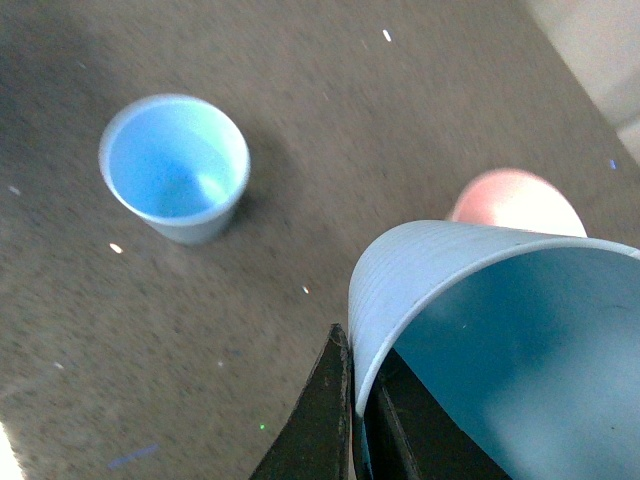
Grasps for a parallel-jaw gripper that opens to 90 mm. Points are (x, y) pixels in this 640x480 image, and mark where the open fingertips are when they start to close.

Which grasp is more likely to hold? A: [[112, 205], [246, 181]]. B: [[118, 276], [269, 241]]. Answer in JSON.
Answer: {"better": "A", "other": "slips"}

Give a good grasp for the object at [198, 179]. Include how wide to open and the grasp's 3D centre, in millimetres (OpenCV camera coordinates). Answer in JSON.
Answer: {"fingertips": [[113, 207], [247, 188]], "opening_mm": 90, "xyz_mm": [-95, -33, 276]}

